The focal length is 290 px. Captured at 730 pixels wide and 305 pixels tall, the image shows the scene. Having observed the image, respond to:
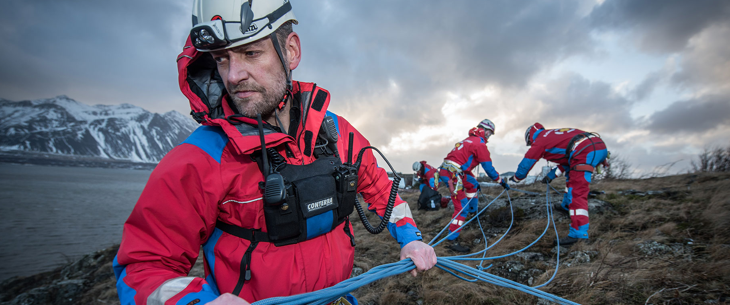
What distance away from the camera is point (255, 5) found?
1756 mm

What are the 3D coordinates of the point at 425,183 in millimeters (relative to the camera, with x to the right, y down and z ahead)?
(2213, 1154, 10573)

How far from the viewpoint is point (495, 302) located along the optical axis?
318cm

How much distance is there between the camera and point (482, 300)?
3.20 m

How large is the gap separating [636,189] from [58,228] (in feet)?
187

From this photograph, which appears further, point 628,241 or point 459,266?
point 628,241

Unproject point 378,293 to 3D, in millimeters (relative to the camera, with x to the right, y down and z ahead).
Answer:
(189, 2066, 4206)

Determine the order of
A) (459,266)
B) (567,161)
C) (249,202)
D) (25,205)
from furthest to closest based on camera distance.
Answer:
(25,205) → (567,161) → (459,266) → (249,202)

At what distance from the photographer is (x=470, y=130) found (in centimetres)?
790

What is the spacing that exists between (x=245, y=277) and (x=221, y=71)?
3.80ft

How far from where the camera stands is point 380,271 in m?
1.75

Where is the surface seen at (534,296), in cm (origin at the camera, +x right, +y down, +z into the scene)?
(189, 161, 320)

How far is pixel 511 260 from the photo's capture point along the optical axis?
4469 millimetres

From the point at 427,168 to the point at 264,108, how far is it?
932 cm

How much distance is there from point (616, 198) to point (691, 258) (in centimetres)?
419

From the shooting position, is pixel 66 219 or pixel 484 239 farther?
pixel 66 219

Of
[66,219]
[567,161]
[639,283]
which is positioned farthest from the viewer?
[66,219]

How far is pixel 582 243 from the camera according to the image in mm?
4727

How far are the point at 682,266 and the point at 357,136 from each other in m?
3.94

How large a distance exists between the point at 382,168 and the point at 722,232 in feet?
18.2

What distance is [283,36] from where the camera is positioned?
1885 millimetres

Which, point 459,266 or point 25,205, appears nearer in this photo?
point 459,266

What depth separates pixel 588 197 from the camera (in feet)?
24.1
